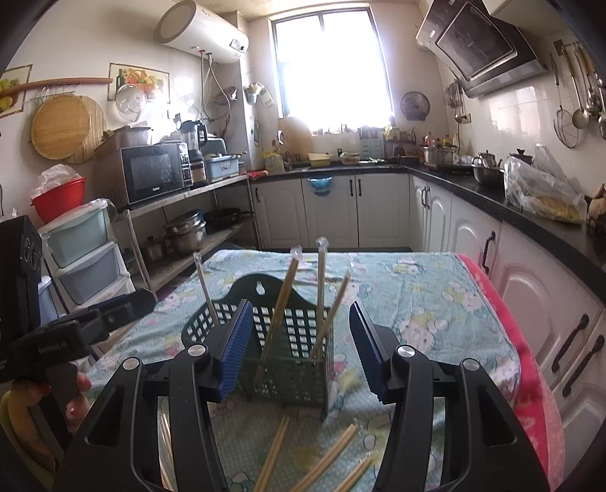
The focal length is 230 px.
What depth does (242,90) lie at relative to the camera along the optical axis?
5.788ft

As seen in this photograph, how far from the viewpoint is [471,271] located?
46.6 centimetres

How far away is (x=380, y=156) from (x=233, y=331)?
2.22 meters

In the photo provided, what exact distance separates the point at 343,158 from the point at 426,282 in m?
1.69

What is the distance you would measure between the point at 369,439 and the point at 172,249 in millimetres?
1370

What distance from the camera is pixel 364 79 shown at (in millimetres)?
1813

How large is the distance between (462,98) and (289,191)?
5.497 ft

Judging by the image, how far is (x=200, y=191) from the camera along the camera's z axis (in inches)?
48.30

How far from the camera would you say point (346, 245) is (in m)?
1.87

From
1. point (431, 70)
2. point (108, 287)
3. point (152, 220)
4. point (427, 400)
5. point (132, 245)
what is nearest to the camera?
point (427, 400)

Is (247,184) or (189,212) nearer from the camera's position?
(189,212)

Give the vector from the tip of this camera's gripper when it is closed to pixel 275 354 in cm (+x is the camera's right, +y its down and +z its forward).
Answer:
(-3.0, 8.6, 11.9)

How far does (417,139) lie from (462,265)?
1.78 m

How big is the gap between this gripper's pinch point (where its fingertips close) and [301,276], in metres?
0.45

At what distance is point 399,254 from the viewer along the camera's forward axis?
0.62m

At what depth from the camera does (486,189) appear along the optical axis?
0.57 meters

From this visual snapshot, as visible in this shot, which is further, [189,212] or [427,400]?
[189,212]

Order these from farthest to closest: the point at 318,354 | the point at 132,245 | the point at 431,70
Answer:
the point at 431,70 → the point at 132,245 → the point at 318,354

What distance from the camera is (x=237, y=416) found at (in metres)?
0.24

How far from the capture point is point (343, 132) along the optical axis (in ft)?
6.66

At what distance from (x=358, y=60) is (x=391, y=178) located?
1421 mm

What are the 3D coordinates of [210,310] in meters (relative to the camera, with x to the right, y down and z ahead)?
(-0.121, 0.083, 0.287)

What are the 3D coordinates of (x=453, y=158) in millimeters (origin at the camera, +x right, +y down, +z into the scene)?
(1062, -632, 1281)

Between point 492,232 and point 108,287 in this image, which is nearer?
point 492,232

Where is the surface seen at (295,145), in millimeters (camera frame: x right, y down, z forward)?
(-58, -1016, 2130)

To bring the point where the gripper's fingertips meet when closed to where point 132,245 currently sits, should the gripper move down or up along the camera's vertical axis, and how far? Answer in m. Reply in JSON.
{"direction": "up", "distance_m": 0.050}

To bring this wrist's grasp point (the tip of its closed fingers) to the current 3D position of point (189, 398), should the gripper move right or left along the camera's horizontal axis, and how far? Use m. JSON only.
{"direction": "left", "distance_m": 0.034}
